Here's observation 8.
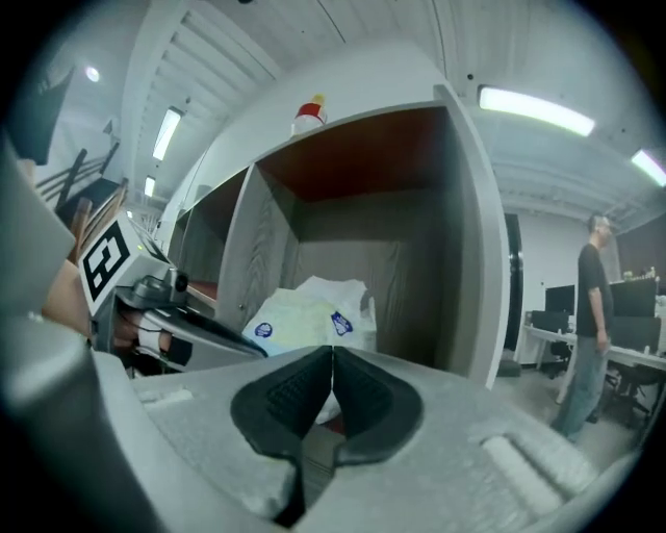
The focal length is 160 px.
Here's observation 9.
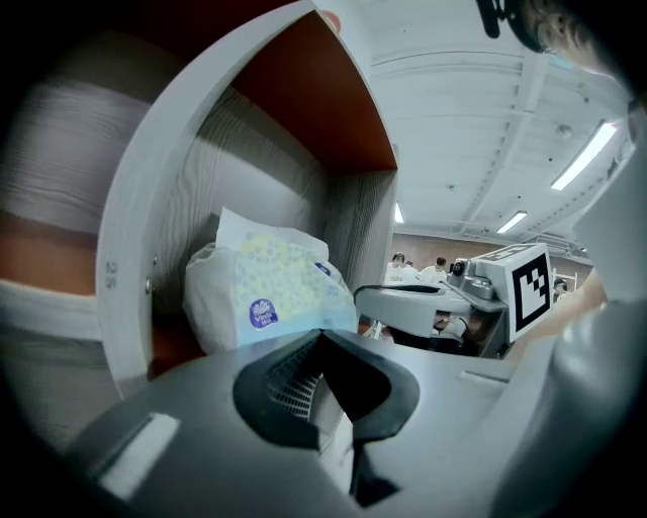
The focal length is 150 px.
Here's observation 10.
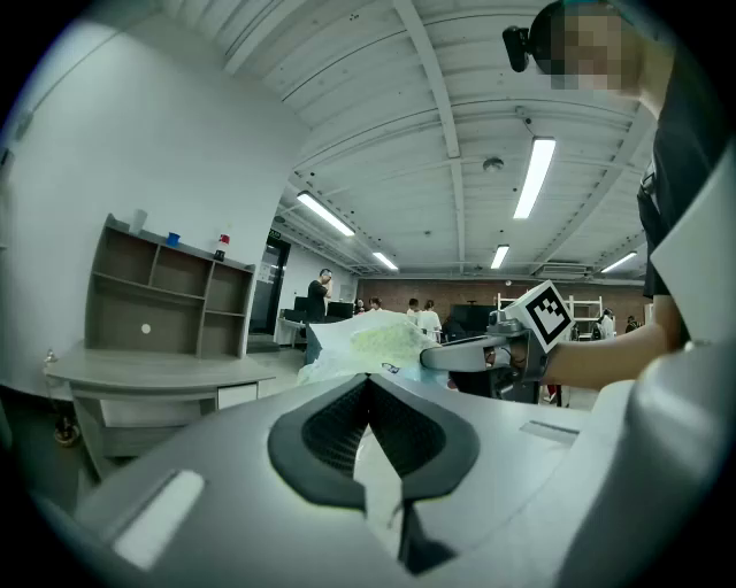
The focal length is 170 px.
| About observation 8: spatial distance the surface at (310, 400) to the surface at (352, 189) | 0.270 m |
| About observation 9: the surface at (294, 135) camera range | 0.198 m |
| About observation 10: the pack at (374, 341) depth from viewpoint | 0.198 m |
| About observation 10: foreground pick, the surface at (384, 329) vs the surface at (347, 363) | The surface at (347, 363) |
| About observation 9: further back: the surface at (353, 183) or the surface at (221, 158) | The surface at (353, 183) |
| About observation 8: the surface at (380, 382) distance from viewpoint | 0.063 m |
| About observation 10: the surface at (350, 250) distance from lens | 4.540 m |
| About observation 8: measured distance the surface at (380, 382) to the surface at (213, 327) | 0.164 m |
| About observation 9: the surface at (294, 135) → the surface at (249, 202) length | 0.134 m |
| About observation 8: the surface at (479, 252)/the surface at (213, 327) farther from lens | The surface at (213, 327) |
